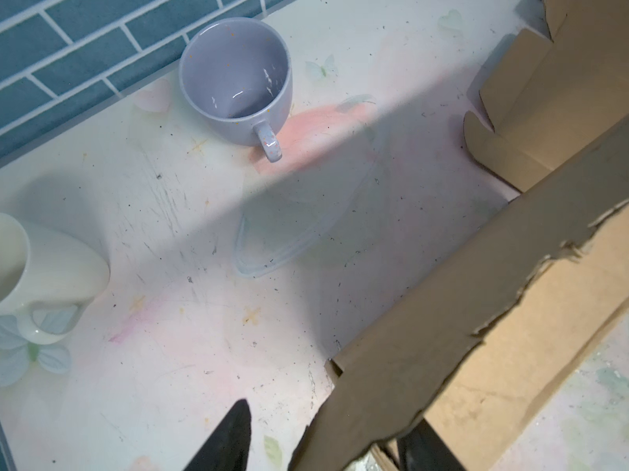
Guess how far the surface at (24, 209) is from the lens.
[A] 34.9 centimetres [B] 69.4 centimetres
[A]
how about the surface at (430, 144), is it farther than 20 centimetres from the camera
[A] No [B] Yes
[B]
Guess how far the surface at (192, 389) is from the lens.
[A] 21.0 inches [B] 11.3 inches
[B]
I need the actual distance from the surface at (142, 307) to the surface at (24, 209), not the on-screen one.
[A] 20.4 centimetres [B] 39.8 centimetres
[A]
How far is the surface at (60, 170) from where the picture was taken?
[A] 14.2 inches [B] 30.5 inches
[A]
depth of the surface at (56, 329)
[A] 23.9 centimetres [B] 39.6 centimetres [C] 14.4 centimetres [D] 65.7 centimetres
[A]
